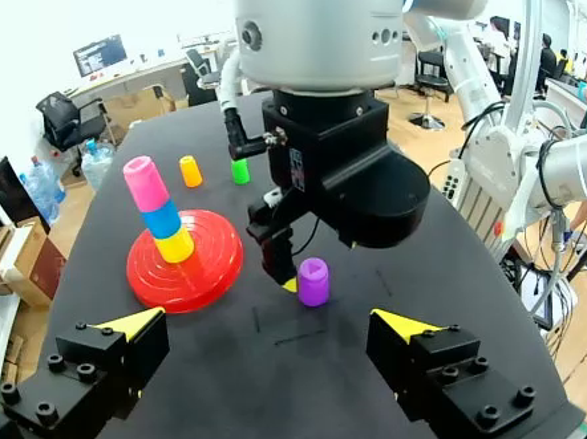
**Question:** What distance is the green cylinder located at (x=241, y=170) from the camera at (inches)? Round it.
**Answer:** roughly 20 inches

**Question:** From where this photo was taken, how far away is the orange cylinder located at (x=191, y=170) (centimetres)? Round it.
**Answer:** roughly 51 centimetres

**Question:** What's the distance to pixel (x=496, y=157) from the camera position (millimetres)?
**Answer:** roughly 469 millimetres

